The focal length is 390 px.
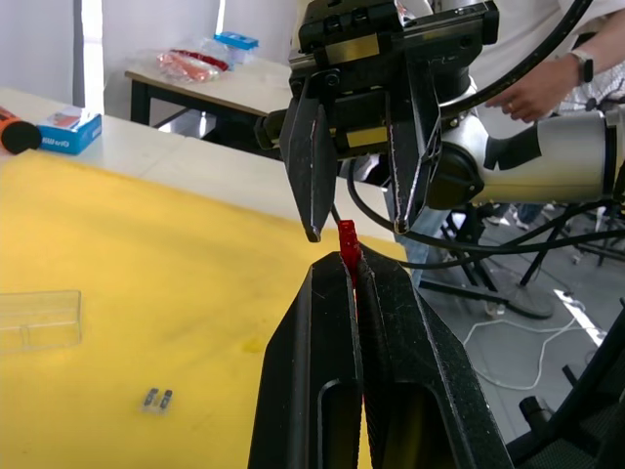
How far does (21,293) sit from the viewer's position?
316mm

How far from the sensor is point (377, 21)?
0.13 m

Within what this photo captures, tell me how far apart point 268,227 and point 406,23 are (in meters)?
0.38

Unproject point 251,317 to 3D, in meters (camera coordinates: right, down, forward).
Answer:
(-0.055, 0.083, 0.356)

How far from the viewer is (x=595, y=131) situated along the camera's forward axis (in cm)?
27.4

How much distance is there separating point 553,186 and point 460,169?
0.07 meters

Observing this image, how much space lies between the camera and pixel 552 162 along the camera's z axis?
27.9cm

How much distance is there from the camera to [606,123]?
27.2 centimetres

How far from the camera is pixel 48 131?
20.26 inches

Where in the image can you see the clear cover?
(39,319)

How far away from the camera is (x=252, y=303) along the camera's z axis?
371 millimetres

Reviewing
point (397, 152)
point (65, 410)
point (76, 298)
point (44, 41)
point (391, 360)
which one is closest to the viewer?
point (391, 360)

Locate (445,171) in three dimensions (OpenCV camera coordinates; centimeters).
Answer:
(10.1, -4.1, 28.7)

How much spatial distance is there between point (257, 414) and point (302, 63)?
0.13 metres

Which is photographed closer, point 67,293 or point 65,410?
point 65,410

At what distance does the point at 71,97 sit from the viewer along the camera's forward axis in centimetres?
98.3

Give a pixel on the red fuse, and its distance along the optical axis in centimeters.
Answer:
(348, 244), 9.3 centimeters

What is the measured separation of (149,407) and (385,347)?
25.3cm

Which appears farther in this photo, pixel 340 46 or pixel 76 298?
pixel 76 298
